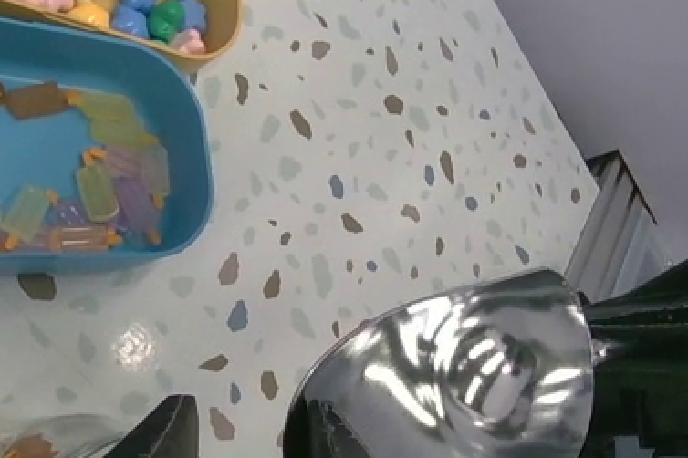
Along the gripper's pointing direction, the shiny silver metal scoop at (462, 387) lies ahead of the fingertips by 1.9 cm.
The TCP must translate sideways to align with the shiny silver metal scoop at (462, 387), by 5.1 cm right.
